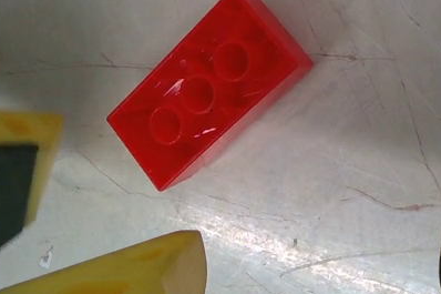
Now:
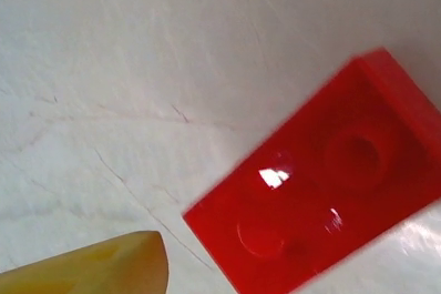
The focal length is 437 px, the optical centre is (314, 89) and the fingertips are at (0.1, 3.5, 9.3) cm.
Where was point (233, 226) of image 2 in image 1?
[146, 122]
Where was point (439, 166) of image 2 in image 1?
[283, 56]
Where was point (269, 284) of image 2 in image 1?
[171, 164]
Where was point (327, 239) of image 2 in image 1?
[213, 121]
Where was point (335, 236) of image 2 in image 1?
[218, 118]
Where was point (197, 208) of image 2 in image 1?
[119, 110]
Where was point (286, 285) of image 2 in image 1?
[183, 162]
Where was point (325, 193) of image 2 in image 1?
[211, 86]
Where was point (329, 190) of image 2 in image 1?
[215, 84]
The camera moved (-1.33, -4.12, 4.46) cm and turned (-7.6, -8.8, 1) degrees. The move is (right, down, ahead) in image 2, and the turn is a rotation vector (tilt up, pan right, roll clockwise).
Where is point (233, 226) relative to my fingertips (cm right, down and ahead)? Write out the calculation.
Same point in image 1: (146, 122)
Lens distortion: small
With the camera's turn undone = (146, 122) rotated by (7.6, 8.8, -1) degrees = (220, 66)
Disparity in y = 66 - 226 = -160 px
Pixels from centre = 66 - 89 = -23 px
Depth = (focal length * move down - pixels from centre * move ahead) / disparity = (437 * (-4.12) - (-23) * 4.46) / (-160) = (-1800.44 - (-102.58)) / (-160) = -1697.86 / (-160) = 10.6 cm
Right of the camera = (x - centre x) * depth / focal length = (233 - 314) * 10.6 / 437 = -2.0 cm
Down from the camera = (y - centre y) * depth / focal length = (226 - 89) * 10.6 / 437 = 3.3 cm
From the fingertips = (right, down, depth) - fingertips = (-2.0, 3.3, 10.6) - (0.1, 3.5, 9.3) = (-2.1, -0.2, 1.3) cm
If I closed now, would that point be between the fingertips? maybe
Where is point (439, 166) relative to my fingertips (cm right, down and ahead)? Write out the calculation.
Same point in image 1: (283, 56)
Lens distortion: small
With the camera's turn undone = (283, 56) rotated by (7.6, 8.8, -1) degrees = (349, -3)
Disparity in y = -3 - 166 = -169 px
Pixels from centre = -3 - 89 = -92 px
Depth = (focal length * move down - pixels from centre * move ahead) / disparity = (437 * (-4.12) - (-92) * 4.46) / (-169) = (-1800.44 - (-410.32)) / (-169) = -1390.12 / (-169) = 8.2 cm
Right of the camera = (x - centre x) * depth / focal length = (439 - 314) * 8.2 / 437 = 2.3 cm
Down from the camera = (y - centre y) * depth / focal length = (166 - 89) * 8.2 / 437 = 1.4 cm
From the fingertips = (right, down, depth) - fingertips = (2.3, 1.4, 8.2) - (0.1, 3.5, 9.3) = (2.2, -2.1, -1.1) cm
If I closed now, would that point be between the fingertips? no
